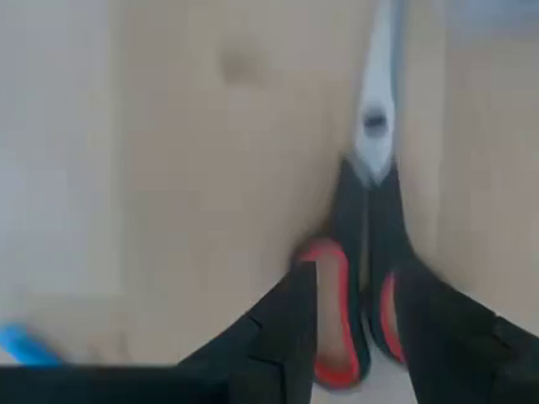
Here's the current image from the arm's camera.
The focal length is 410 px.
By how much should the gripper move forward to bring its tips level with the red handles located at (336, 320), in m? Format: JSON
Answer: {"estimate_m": 0.057}
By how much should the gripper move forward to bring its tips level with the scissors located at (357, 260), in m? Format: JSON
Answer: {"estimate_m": 0.064}
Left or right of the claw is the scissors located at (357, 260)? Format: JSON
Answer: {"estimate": "right"}
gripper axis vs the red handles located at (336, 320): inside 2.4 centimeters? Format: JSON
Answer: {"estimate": false}
